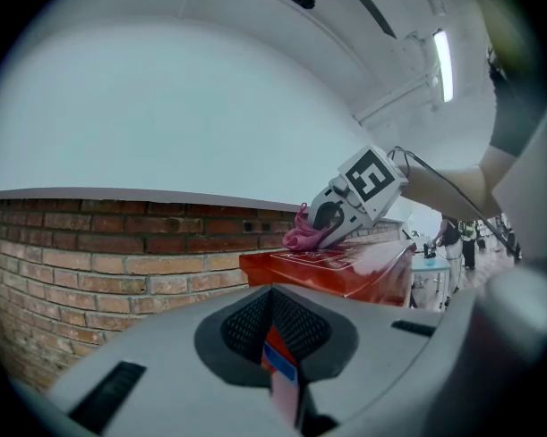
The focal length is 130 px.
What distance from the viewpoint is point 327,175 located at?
0.591 metres

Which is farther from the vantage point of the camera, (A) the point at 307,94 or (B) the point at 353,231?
(A) the point at 307,94

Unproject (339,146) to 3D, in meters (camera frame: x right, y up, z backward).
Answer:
(0.438, 0.477, -0.785)

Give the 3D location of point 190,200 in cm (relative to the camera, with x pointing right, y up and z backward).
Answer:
(-21.8, 4.7, -32.1)

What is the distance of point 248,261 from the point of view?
186 millimetres

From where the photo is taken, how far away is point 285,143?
1.553 feet

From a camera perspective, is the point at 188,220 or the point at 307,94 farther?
the point at 307,94

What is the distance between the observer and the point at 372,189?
15.3 centimetres

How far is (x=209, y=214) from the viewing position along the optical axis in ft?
1.364

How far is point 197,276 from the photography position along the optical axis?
0.358 m

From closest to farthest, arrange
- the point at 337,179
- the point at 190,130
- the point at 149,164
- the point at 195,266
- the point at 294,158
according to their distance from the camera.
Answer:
1. the point at 337,179
2. the point at 149,164
3. the point at 190,130
4. the point at 195,266
5. the point at 294,158

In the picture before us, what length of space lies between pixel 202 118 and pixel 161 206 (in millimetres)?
288

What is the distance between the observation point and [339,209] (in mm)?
224

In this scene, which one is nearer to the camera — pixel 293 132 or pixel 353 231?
pixel 353 231

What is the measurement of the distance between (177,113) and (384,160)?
47.4cm

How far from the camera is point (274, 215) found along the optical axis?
557 mm

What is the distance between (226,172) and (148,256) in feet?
1.067

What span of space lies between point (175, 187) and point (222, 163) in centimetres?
13.0

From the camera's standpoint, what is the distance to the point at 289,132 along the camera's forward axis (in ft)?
1.662

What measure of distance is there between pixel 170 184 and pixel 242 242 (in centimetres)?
28.9

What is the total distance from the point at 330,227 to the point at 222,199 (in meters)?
0.270

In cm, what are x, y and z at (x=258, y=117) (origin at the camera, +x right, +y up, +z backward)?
(-5.4, 37.2, -42.8)

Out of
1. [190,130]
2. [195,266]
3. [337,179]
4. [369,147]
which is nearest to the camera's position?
[369,147]
